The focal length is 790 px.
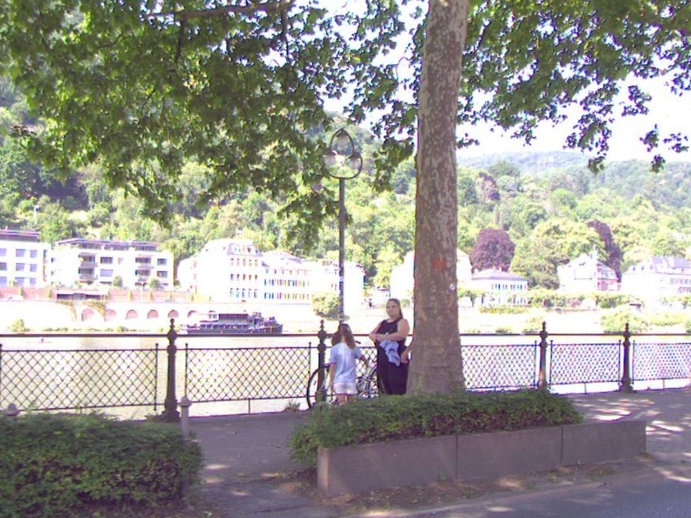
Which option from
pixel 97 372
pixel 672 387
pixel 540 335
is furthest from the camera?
pixel 672 387

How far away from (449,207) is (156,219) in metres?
8.28

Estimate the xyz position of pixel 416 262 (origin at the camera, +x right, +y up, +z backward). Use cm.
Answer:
(72, -4, -884)

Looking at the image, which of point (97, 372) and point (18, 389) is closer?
point (18, 389)

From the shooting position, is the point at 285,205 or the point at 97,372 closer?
the point at 97,372

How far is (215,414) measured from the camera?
10545 millimetres

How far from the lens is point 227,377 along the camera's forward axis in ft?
35.5

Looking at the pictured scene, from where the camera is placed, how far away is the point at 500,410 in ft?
26.8

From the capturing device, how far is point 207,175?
45.3 ft

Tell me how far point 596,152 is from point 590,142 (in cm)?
41

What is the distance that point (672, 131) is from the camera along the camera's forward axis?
780 inches

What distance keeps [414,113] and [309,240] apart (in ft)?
17.9

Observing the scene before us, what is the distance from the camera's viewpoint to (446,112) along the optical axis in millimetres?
8815

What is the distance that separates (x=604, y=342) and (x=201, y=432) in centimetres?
974

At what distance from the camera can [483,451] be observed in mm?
7960

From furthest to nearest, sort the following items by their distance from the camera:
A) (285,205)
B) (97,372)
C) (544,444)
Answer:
(285,205)
(97,372)
(544,444)

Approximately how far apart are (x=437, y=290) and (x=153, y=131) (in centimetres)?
685

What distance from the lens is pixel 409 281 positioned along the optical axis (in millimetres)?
8840

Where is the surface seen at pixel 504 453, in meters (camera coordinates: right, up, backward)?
(1.52, -1.83, -8.08)

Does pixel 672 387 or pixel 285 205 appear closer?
pixel 285 205

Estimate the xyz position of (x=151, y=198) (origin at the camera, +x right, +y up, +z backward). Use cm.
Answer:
(-383, 118, -1539)

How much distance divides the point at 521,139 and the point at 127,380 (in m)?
14.2

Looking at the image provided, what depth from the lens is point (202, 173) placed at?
13.8 metres
